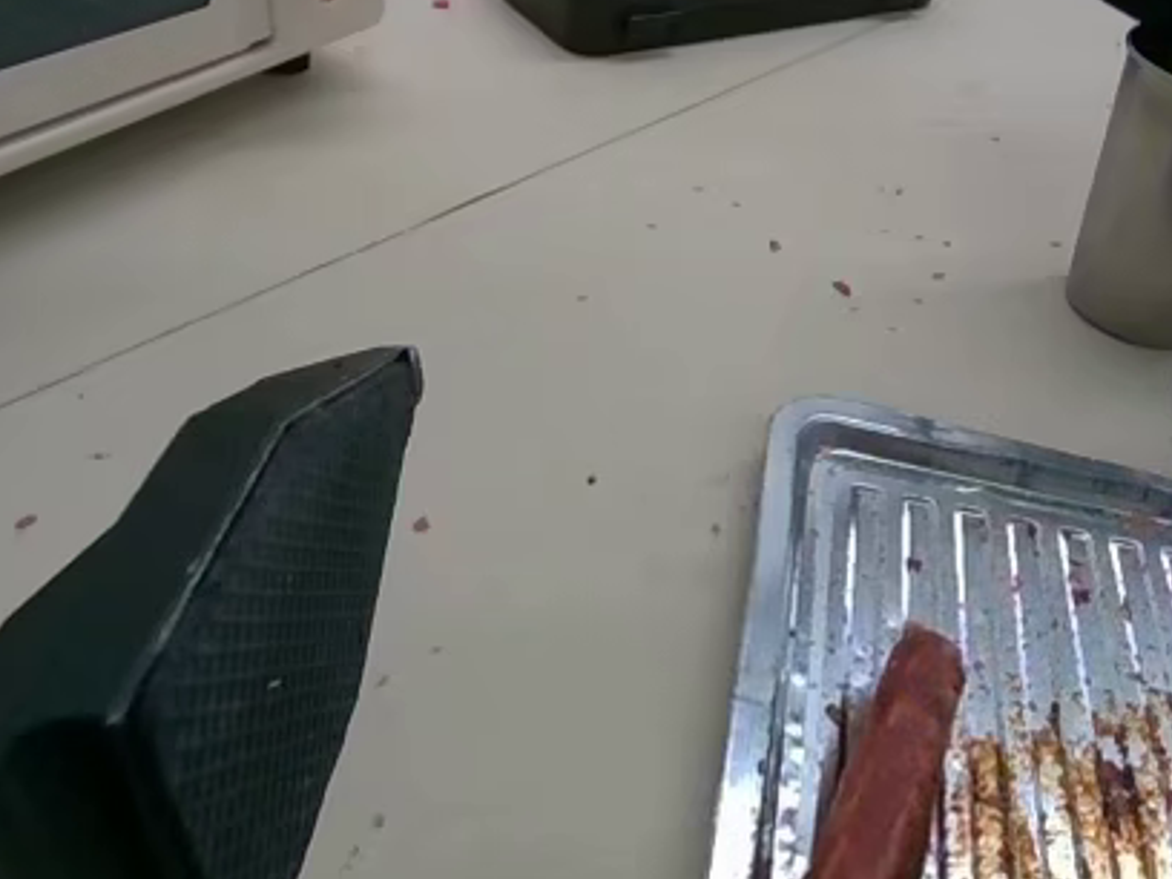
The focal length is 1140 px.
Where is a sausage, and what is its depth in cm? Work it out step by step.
Pixel: (863, 874)
Opposite edges: (827, 813), (926, 852)
Apparent size = √((926 - 827)² + (852 - 813)²) = 106 px
Real size ≈ 1.8 cm
Distance from the camera = focal length · real size / apparent size = 1140 · 1.8 / 106 = 19.4 cm
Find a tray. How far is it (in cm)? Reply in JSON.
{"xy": [1133, 851], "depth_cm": 20.1}
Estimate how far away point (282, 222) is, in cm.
34.0
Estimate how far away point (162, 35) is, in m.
0.32
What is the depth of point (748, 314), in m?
0.33
